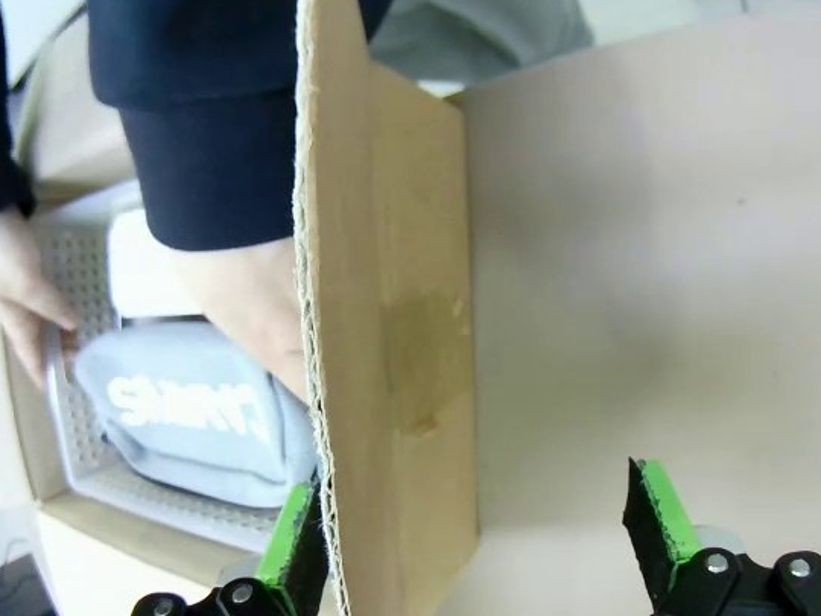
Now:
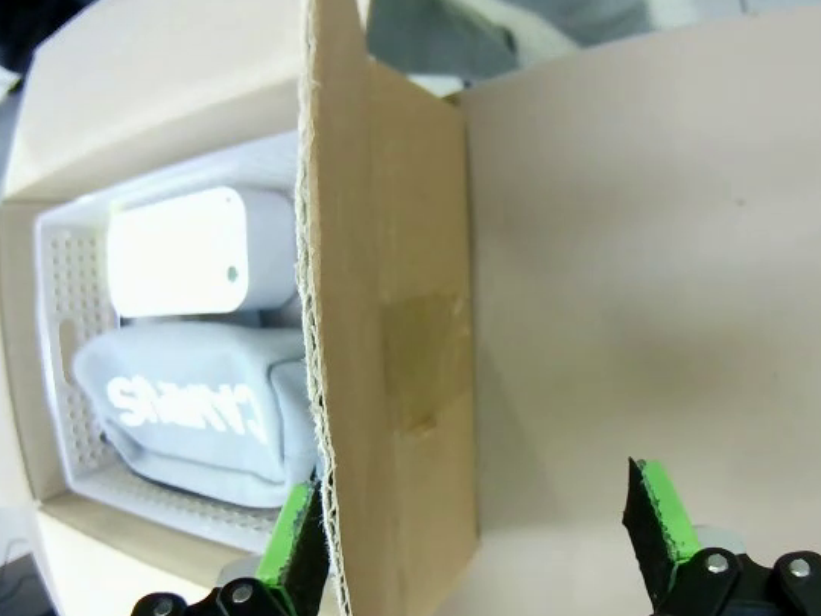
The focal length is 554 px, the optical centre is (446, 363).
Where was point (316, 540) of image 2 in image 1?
[316, 542]
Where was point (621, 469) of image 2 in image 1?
[620, 469]
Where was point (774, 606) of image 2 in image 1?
on the gripper
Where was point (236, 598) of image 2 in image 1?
on the gripper
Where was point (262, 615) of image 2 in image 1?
on the gripper
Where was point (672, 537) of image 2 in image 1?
on the gripper
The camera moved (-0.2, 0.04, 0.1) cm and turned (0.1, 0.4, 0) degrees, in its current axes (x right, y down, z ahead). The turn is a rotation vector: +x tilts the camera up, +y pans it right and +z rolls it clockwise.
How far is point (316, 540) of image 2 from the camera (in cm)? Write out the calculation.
Same point in image 1: (316, 542)
Lens distortion: too large to triangulate
Estimated depth: about 12.8 cm
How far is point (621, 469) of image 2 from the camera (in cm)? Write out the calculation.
Same point in image 1: (620, 469)
Lens distortion: small
With the camera's turn undone = (620, 469) rotated by (-0.1, -0.4, 0) degrees = (616, 470)
Shift in x = 616 - 621 = -5 px, too small to triangulate
Estimated depth: about 26.0 cm
